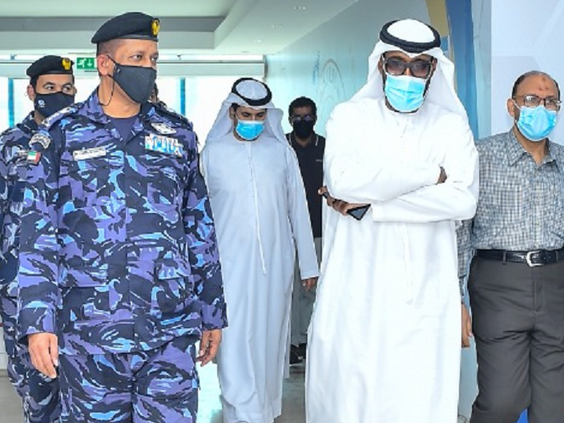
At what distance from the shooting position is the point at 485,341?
4.37 meters

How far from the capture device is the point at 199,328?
3510mm

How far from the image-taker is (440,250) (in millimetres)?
3860

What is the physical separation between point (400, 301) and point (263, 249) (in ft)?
7.34

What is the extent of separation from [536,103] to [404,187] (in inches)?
34.0

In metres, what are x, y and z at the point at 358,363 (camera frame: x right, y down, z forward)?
(0.24, 0.47, 3.84)

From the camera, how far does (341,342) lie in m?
3.88

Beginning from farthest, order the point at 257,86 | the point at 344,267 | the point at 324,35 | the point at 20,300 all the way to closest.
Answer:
the point at 324,35 > the point at 257,86 > the point at 344,267 > the point at 20,300

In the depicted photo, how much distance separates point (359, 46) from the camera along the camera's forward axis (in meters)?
9.91

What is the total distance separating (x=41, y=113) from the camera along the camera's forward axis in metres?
4.98

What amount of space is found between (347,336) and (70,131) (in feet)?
3.60

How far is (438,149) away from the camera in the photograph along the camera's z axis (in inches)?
151

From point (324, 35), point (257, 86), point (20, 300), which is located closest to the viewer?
point (20, 300)

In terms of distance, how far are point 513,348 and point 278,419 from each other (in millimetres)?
2484

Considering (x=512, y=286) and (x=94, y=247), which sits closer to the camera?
(x=94, y=247)

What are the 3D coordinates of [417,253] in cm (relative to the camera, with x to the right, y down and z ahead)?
(41, 13, 381)

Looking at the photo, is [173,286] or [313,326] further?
[313,326]

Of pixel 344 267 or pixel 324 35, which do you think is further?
pixel 324 35

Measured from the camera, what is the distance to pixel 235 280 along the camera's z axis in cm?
598

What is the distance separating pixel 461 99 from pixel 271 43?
831 centimetres

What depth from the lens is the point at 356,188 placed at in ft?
12.2

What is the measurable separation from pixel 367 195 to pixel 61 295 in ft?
3.18

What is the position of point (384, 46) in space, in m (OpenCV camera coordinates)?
(0.31, -0.50, 3.79)
